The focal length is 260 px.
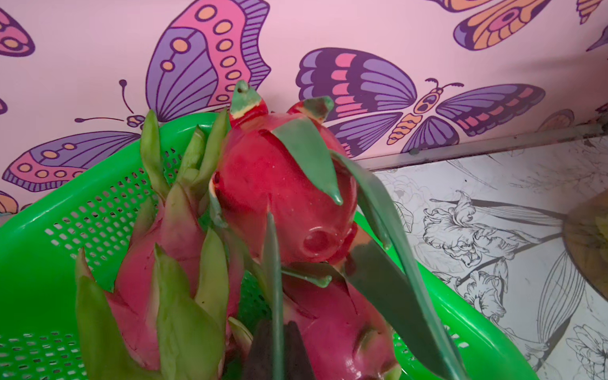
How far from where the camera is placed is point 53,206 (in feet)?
0.657

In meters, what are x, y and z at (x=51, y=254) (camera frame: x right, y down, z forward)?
(-0.220, 0.052, 0.211)

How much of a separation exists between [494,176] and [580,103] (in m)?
0.202

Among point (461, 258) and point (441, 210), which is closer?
point (461, 258)

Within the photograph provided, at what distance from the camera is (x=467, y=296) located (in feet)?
1.013

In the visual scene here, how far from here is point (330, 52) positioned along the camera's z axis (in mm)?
261

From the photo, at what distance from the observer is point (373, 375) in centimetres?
17.9

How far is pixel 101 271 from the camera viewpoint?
0.828 ft

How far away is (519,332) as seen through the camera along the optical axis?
0.979ft

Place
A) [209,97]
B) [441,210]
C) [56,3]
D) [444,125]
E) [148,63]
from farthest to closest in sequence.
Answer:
[444,125]
[441,210]
[209,97]
[148,63]
[56,3]

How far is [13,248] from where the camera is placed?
0.188m

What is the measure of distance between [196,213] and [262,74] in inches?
5.57

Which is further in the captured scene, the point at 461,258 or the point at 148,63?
the point at 461,258

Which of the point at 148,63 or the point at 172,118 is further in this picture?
the point at 172,118

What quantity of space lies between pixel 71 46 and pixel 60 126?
87 millimetres

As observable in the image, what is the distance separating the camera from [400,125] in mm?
378

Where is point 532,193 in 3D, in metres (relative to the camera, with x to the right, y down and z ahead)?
(0.309, 0.004, 0.396)

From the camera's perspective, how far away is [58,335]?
209 mm

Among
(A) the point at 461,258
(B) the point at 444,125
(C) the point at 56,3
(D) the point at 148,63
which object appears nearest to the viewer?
(C) the point at 56,3

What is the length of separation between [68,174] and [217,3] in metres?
0.249

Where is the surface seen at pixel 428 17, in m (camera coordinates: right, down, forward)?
(0.118, -0.155, 0.265)

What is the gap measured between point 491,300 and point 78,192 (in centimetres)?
42.1

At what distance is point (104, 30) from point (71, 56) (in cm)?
3.7
